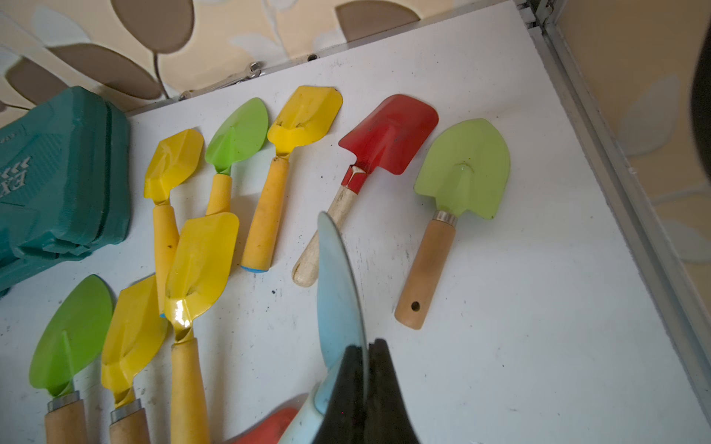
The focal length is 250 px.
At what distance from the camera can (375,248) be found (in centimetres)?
22.6

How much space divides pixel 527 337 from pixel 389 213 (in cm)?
13.8

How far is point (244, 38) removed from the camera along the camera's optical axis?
29.7cm

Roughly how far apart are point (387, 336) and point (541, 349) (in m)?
0.112

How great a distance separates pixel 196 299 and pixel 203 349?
6.5 cm

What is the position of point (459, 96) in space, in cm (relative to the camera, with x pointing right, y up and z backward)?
(10.1, 11.5, -25.5)

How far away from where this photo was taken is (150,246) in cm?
27.7

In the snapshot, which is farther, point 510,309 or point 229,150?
point 229,150

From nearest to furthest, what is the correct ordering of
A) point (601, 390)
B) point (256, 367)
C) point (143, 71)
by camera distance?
point (601, 390) < point (256, 367) < point (143, 71)

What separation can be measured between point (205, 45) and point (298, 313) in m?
0.315

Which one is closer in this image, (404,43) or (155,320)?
(155,320)

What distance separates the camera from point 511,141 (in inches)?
9.07

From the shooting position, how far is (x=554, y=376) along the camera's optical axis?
0.174m

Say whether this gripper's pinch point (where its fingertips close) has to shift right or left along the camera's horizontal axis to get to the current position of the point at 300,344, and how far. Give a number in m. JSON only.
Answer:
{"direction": "left", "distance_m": 0.052}

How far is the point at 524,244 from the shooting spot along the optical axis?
0.203m

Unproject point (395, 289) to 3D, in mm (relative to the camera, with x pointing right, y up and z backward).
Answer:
(29, -57, -212)

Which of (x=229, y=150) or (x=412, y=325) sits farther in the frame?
(x=229, y=150)

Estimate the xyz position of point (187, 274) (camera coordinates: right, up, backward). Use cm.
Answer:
(-14.7, -4.6, -21.0)

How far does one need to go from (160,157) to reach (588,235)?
425 mm

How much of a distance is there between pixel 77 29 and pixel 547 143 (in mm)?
502

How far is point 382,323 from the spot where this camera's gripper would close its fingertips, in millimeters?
117

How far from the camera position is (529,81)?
244 millimetres

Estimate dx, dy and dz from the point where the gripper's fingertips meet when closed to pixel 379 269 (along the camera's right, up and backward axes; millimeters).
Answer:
(16, 7, -125)

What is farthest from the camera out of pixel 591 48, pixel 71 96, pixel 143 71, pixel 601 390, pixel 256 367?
pixel 143 71

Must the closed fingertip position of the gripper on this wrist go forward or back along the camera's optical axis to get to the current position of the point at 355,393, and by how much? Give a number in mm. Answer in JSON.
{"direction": "back", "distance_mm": 22}

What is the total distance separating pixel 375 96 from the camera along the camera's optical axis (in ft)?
0.905

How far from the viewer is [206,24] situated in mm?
280
